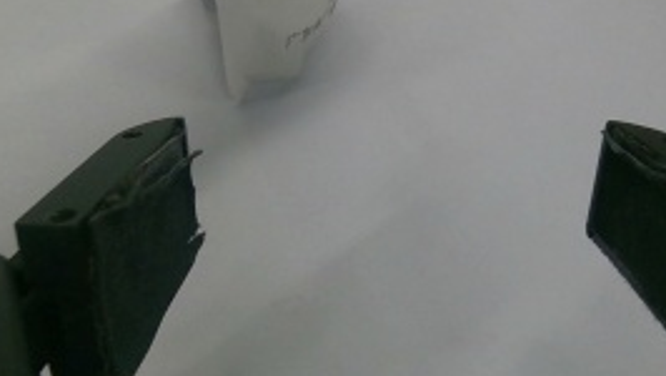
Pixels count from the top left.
Which sits in front relative to the camera, the surface at (309, 101) or the surface at (143, 194)? Reply in plain English. -> Going with the surface at (143, 194).
i need the depth for the surface at (161, 216)
Reply in plain English. -> That's 3.6 inches.
Tell me how far into the scene the surface at (201, 134) sits, measured from the camera. Reply in plain English. -> It's 6.9 inches away.
Need the farther of the surface at (519, 241) and the surface at (474, 114) from the camera. Reply in plain English. -> The surface at (474, 114).
Camera distance of the surface at (131, 18)? Reply in plain English. -> It's about 7.9 inches away.
